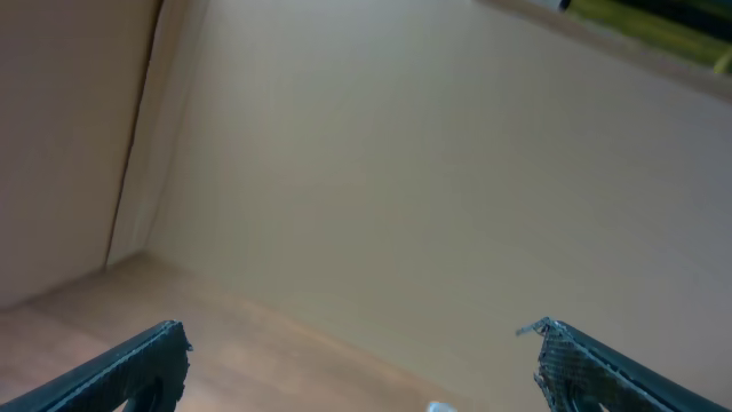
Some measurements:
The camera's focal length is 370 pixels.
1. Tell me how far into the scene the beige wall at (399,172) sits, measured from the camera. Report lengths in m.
That's 0.713 m.
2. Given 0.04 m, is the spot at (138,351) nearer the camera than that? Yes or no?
no
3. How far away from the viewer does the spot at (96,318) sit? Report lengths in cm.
It's 65.8 cm away.
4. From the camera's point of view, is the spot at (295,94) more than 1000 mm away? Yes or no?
no
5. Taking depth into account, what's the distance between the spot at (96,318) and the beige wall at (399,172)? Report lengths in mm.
Best guess: 611 mm.
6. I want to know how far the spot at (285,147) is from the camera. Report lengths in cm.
Around 74.5 cm.
